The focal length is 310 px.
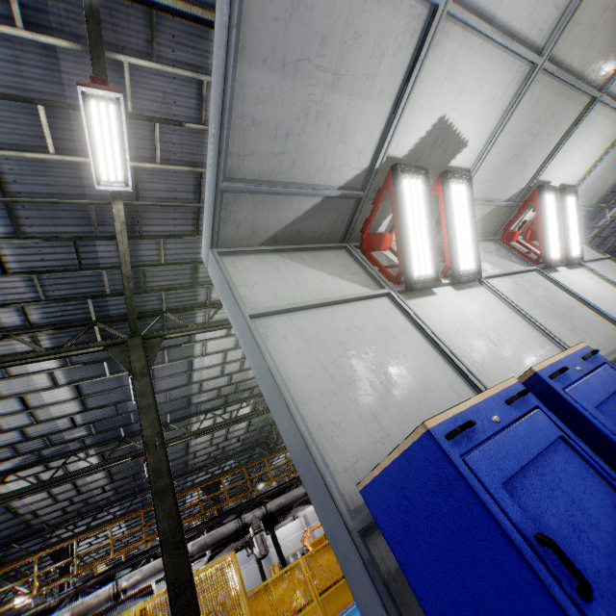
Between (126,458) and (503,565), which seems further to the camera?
(126,458)

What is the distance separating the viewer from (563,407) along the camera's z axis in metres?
1.75

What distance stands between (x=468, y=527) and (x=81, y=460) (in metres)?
17.6

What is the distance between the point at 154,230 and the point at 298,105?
6601 millimetres

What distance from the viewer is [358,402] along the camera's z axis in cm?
259

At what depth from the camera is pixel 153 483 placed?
6449 mm

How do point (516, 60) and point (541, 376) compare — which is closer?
point (541, 376)

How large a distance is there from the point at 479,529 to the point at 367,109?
3.64 m

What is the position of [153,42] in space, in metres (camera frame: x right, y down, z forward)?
(-2.85, -4.89, 5.68)

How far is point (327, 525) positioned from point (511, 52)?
5.25 meters

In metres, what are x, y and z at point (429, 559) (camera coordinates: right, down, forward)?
(0.57, 1.17, 1.43)

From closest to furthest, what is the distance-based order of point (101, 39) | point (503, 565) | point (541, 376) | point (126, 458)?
1. point (503, 565)
2. point (541, 376)
3. point (101, 39)
4. point (126, 458)

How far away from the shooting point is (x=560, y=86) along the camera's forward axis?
4430mm

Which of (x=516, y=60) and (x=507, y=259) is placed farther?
(x=507, y=259)

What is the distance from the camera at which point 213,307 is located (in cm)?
1091

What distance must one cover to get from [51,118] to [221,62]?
18.2 feet

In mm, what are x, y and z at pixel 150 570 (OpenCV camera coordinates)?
(-5089, 8482, 9961)

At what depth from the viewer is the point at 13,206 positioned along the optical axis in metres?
6.44

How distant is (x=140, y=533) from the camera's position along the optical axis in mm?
24625

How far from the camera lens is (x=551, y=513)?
4.02 feet

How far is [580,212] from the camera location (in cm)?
808

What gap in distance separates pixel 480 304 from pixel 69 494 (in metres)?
20.4

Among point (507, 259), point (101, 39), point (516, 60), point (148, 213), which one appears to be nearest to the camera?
point (516, 60)
